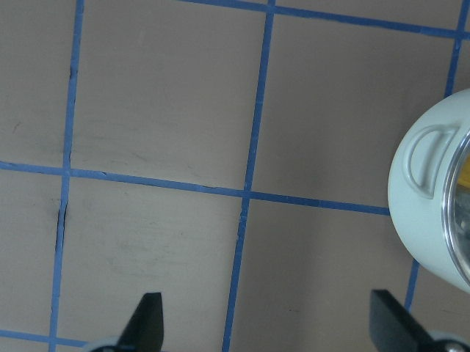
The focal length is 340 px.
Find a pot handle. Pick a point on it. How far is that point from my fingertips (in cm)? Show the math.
Where the fingertips would meet: pixel (263, 299), depth: about 16.0 cm
Pot handle: pixel (446, 131), depth: about 33.8 cm
Forward = object depth - fingertip depth = 33.8 - 16.0 = 17.8 cm
Right of the fingertips: about 19.6 cm
Down from the fingertips: about -10.2 cm
Straight-line distance = sqrt(forward^2 + right^2 + down^2) = sqrt(17.8^2 + 19.6^2 + (-10.2)^2) = 28.4 cm
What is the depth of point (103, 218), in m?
0.456
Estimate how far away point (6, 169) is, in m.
0.450
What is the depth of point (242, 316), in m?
0.469
